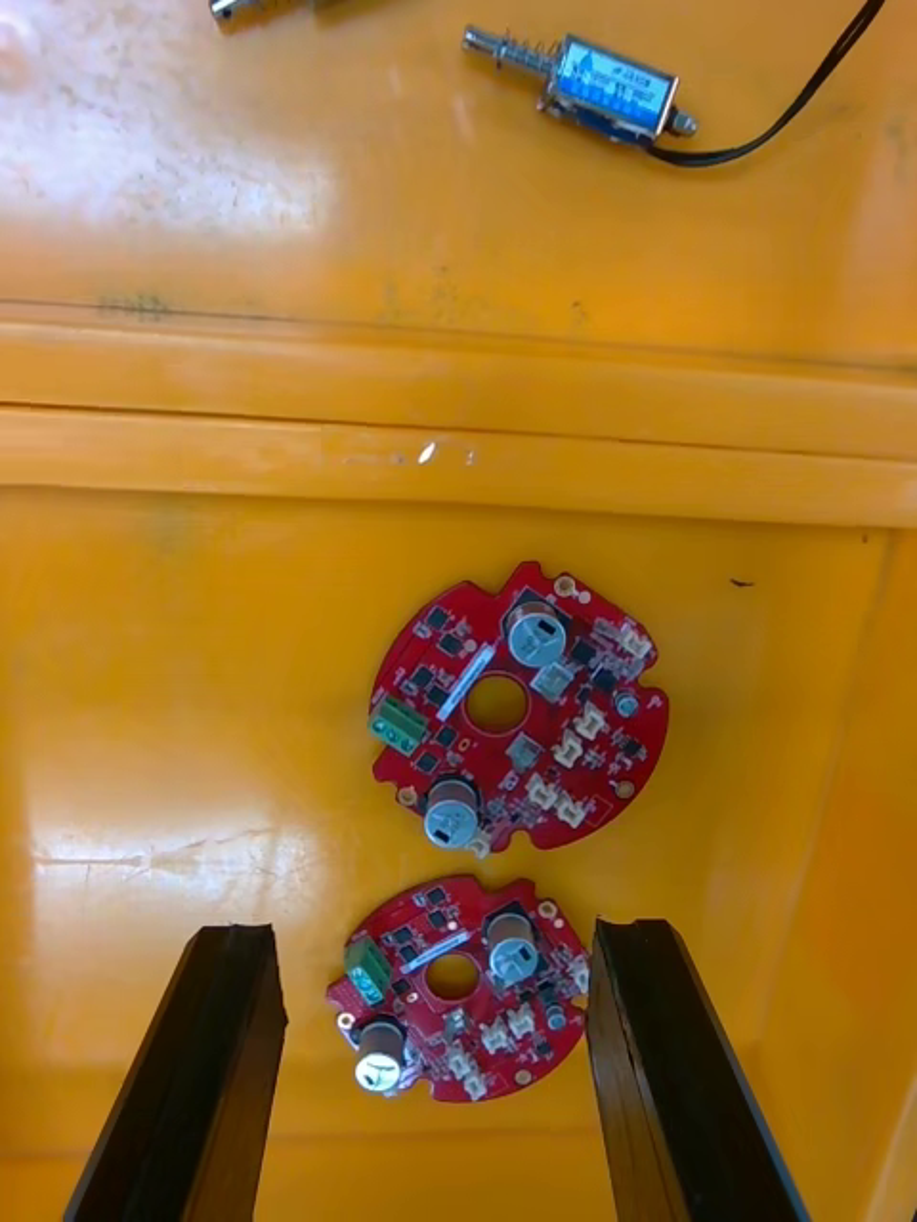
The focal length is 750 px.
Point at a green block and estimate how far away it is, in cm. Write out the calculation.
Position in the image: (400, 728)
Endpoints: (373, 711), (422, 740)
Size in pixels = sqrt((422 - 373)^2 + (740 - 711)^2) = 57 px
Real size: about 1.7 cm
Depth = focal length * real size / size in pixels = 750 * 1.7 / 57 = 22.4 cm
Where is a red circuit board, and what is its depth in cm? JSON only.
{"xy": [411, 930], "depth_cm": 26.2}
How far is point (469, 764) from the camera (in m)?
0.238
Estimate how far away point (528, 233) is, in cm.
20.0
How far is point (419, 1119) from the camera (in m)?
0.298
